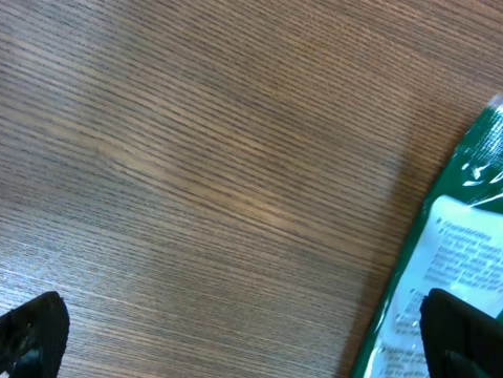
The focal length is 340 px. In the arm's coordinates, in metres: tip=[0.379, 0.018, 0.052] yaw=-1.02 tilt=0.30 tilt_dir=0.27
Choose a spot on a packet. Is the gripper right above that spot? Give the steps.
Packet: pixel (491, 247)
Going straight down, the gripper lands at: (232, 239)
Offset right in the image ≈ 0.134 m
Offset up in the image ≈ -0.007 m
Image right, in the arm's axes = (cos(yaw), sin(yaw)) = (cos(-1.02), sin(-1.02)) = (0.523, -0.852)
Image up, in the arm's axes = (-sin(yaw), cos(yaw)) = (0.852, 0.523)
Move = offset right * image right + offset up * image up = 0.134 * (0.523, -0.852) + (-0.007) * (0.852, 0.523) = (0.064, -0.118) m
Goal = tip + move = (0.379, 0.018) + (0.064, -0.118) = (0.443, -0.100) m
Length of the move = sqrt(0.064^2 + (-0.118)^2) = 0.134 m
Lined up (within 0.02 m)? 0.134 >= 0.02, so no
